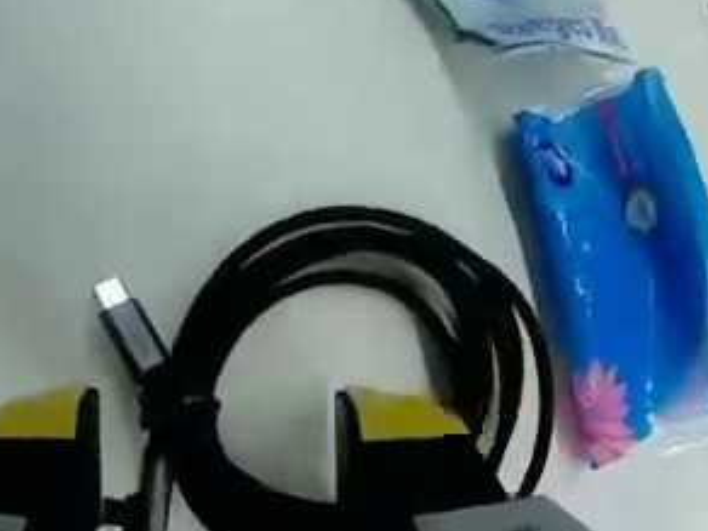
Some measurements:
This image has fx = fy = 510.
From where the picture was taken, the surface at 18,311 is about 5 inches away.
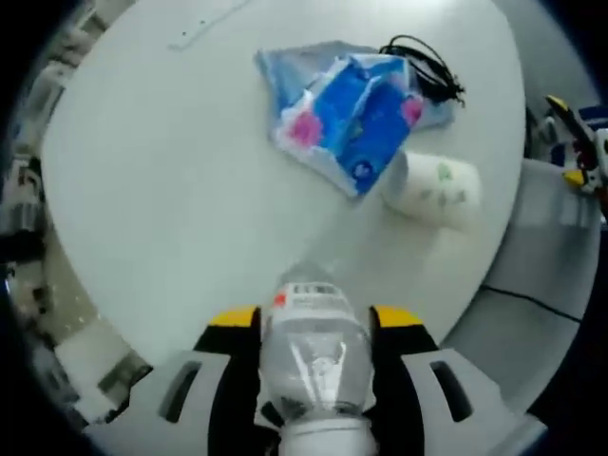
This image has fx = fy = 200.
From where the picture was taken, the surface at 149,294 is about 7 inches away.
